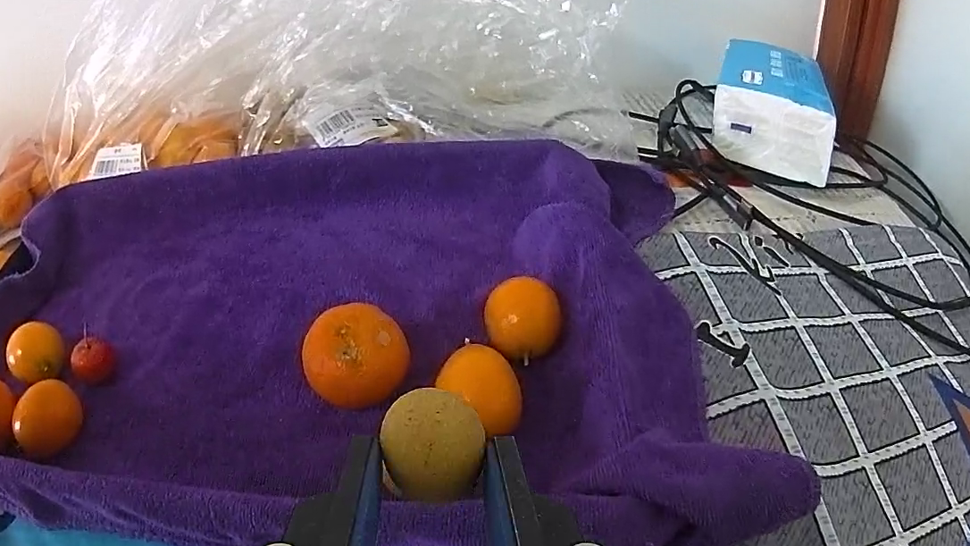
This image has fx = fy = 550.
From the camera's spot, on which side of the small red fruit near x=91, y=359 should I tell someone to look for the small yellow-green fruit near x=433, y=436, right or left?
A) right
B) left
A
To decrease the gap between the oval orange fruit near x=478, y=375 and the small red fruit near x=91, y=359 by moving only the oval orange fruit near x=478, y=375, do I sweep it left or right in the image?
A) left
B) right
A
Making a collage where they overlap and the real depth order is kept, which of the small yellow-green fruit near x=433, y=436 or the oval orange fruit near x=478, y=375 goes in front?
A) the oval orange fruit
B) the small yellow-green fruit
B
